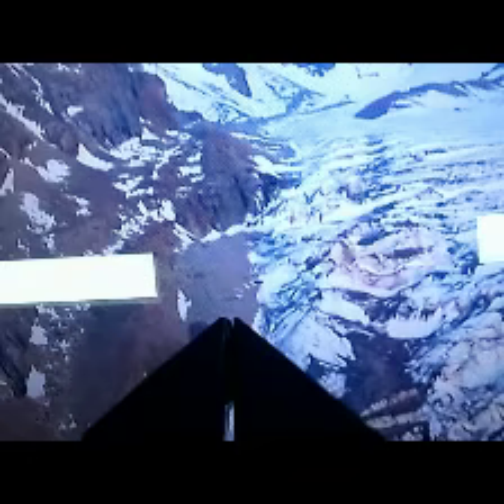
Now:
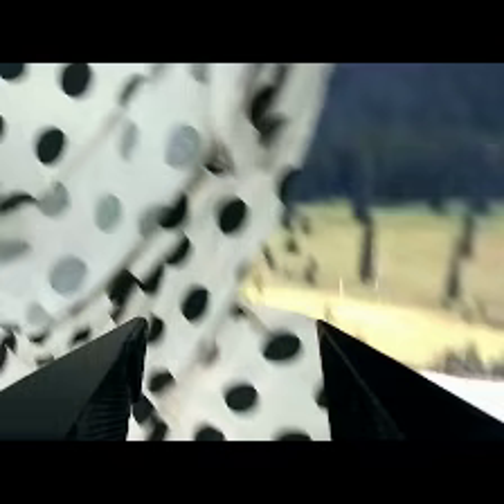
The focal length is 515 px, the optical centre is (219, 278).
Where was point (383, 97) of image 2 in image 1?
out of view
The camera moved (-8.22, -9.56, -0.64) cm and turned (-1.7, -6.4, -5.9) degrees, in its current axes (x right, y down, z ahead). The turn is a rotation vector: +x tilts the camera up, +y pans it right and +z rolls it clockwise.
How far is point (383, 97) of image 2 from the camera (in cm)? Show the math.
In image 1: out of view, so can't triangulate
Estimated depth ≈ 33.7 cm
